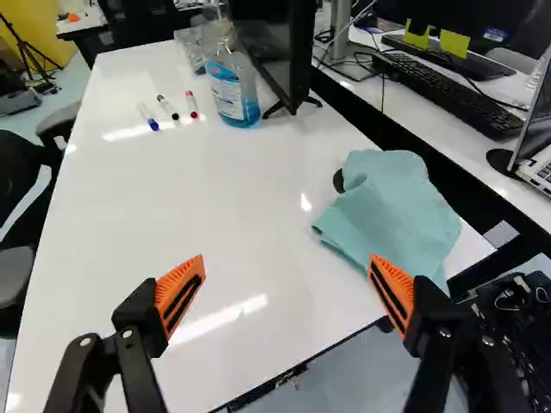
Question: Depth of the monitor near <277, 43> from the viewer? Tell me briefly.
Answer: 0.373 m, roughly.

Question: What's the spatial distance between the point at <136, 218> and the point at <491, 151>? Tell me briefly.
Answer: Just about 0.652 m.

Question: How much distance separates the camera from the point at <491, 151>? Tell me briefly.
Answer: Looks like 0.392 m.

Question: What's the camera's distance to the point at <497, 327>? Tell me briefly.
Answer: Approximately 0.745 m.

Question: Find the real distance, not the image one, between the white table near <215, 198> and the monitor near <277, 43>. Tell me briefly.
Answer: approx 0.307 m

